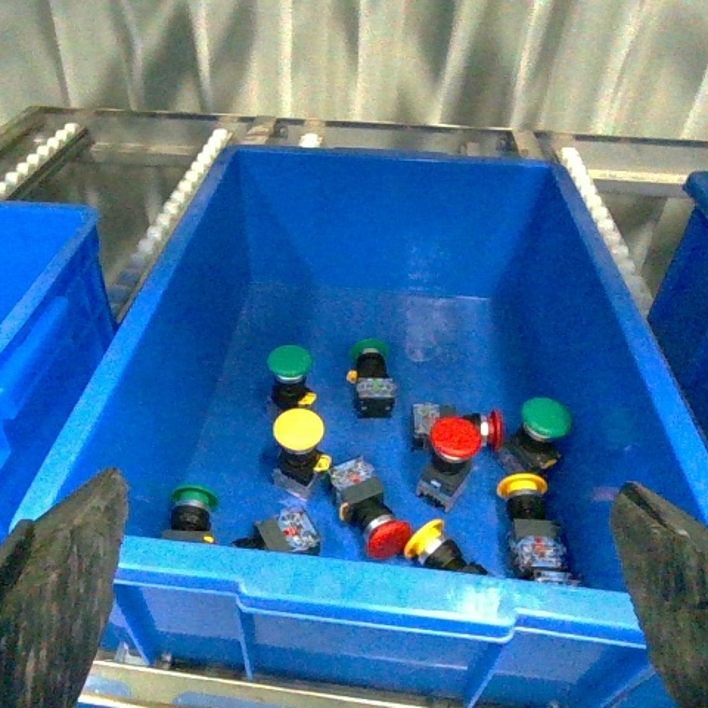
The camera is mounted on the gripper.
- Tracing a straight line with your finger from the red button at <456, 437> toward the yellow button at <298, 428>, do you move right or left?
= left
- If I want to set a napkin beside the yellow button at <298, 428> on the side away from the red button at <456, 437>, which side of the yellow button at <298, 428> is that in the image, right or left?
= left
